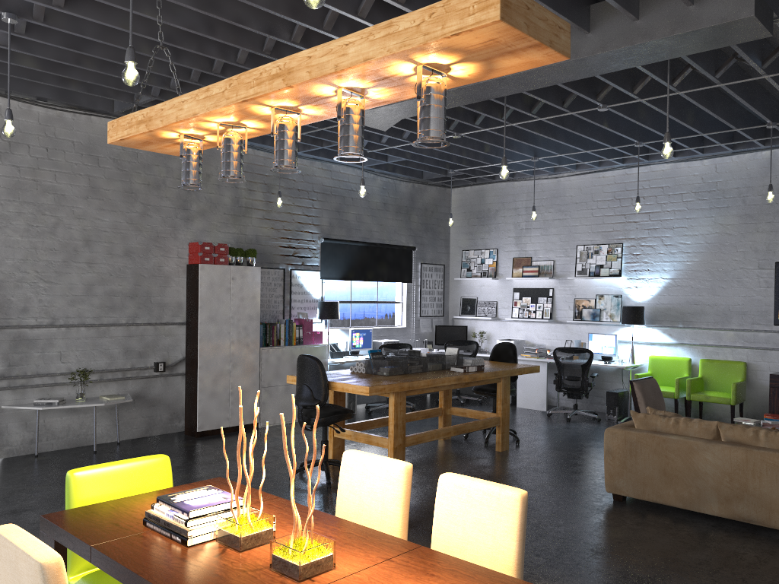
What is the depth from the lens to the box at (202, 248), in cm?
807.5
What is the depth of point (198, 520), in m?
2.63
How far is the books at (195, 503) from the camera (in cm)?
264.7
